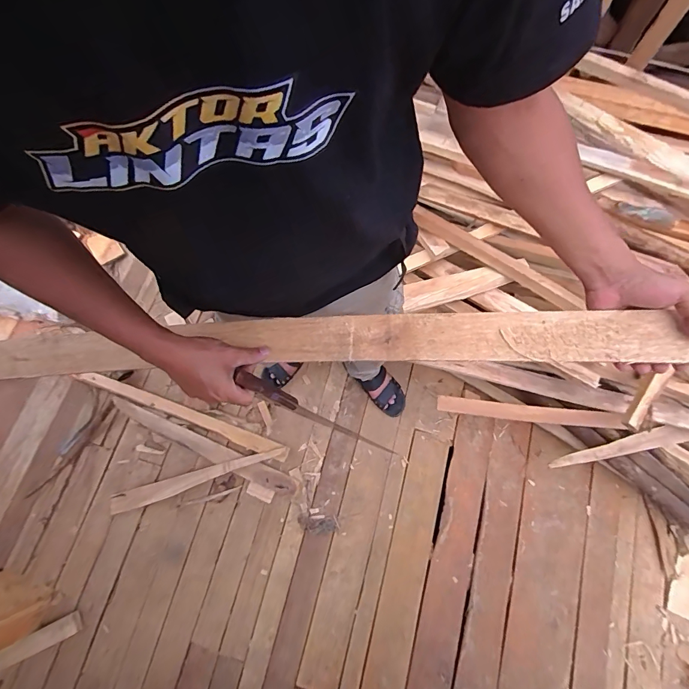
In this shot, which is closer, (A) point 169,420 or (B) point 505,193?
(B) point 505,193

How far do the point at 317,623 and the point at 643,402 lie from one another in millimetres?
1087

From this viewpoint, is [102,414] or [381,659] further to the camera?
[102,414]

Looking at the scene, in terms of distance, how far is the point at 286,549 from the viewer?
1158 millimetres

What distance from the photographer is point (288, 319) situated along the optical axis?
1.680ft

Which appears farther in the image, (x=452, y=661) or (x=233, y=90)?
(x=452, y=661)

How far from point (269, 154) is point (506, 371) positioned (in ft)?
3.56

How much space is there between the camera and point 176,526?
117.9 centimetres

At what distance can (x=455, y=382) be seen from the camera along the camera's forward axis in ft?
4.25

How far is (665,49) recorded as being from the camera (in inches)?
49.66

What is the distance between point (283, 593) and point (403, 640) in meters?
0.37

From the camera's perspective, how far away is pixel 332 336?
0.50m

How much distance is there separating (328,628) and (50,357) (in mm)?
1034

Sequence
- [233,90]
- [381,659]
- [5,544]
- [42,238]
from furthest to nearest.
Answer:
[5,544], [381,659], [42,238], [233,90]

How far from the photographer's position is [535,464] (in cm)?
122.2

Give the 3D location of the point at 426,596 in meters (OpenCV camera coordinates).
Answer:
(0.243, 0.744, 1.121)

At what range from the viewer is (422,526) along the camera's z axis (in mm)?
1168

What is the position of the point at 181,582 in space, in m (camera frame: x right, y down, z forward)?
(-0.485, 0.711, 1.133)

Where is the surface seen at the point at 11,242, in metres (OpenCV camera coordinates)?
(-0.315, -0.096, 0.359)

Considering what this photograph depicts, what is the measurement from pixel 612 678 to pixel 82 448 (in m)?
1.74

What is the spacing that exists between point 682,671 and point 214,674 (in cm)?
129.4

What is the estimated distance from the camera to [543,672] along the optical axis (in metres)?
1.07

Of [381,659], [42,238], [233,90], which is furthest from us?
[381,659]
